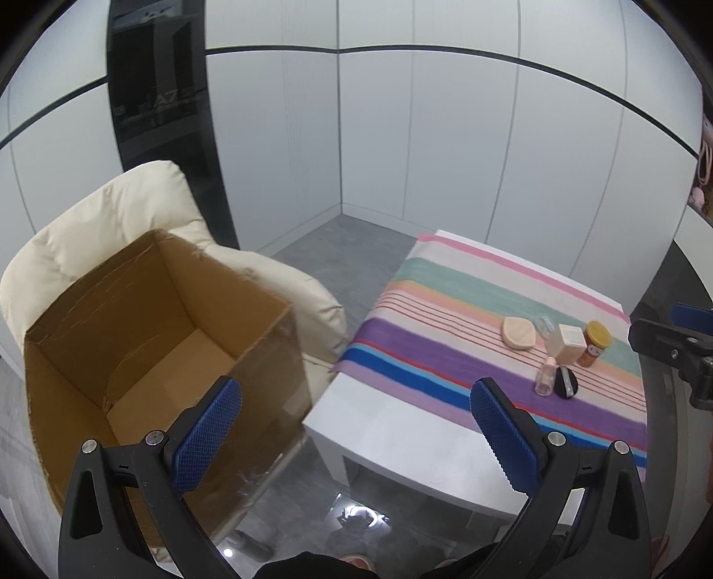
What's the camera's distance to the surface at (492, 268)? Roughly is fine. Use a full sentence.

From the lens, the surface at (492, 268) is about 535 millimetres away.

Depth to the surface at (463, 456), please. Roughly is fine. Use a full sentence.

The surface at (463, 456) appears at a camera distance of 271 millimetres.

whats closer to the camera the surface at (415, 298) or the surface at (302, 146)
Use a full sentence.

Comparing the surface at (415, 298) with the surface at (302, 146), the nearer to the camera is the surface at (415, 298).

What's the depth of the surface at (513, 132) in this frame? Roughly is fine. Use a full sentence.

The z-distance from the camera to the surface at (513, 132) is 841 millimetres.

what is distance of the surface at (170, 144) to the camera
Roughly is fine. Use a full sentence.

Seen from the camera, the surface at (170, 144) lies at a depth of 674 millimetres.

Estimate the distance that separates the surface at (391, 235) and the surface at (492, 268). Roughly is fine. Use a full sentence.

Taking depth into account, the surface at (391, 235) and the surface at (492, 268) are 1022 millimetres apart.

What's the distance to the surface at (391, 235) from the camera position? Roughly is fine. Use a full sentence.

From the lens, the surface at (391, 235) is about 1509 millimetres away.

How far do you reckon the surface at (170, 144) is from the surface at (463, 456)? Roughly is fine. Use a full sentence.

The segment joining the surface at (170, 144) and the surface at (463, 456) has a length of 1136 millimetres.

